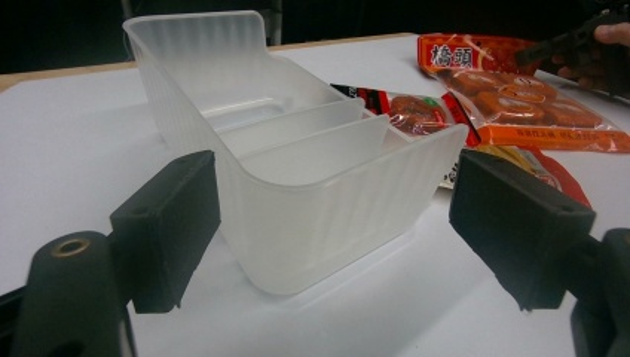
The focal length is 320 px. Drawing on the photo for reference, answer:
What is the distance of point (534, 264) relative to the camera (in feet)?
0.25

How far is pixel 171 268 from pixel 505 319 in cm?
19.2

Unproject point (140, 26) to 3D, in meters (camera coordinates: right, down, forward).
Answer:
(-0.136, -0.119, 0.249)

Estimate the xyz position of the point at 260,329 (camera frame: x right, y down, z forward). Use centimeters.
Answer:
(-2.8, 7.8, 16.6)

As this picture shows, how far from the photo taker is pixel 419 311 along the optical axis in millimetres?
184

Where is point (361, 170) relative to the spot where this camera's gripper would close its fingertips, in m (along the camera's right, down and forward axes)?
(0.014, 0.001, 0.021)

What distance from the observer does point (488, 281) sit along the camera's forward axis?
8.06 inches

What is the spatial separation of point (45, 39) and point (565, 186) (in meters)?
2.15

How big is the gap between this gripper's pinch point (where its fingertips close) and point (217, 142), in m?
0.05

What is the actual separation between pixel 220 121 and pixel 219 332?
0.680 ft

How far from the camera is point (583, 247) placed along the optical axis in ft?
0.24

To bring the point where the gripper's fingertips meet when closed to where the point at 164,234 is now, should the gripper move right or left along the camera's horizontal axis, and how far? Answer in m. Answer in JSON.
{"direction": "left", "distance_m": 0.037}

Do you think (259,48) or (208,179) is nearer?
(208,179)

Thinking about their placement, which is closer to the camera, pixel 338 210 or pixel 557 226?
pixel 557 226

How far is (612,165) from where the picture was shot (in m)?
0.33

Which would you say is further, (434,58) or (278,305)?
(434,58)

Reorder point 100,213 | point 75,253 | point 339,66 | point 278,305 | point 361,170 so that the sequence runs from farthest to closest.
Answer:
point 339,66
point 100,213
point 278,305
point 361,170
point 75,253

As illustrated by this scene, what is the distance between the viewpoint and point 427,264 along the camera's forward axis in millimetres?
210

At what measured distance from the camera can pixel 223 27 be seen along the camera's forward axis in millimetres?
287

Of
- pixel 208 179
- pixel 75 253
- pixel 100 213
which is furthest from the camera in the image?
pixel 100 213

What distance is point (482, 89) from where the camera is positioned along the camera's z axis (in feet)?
1.33

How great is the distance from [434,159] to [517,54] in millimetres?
413

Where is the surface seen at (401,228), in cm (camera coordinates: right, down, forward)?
(5.7, 3.2, 21.1)

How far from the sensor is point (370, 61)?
19.84 inches

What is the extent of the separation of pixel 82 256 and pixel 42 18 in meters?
2.10

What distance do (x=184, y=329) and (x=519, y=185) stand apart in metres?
0.16

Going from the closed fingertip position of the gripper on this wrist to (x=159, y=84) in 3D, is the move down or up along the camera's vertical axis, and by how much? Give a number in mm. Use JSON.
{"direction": "up", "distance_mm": 53}
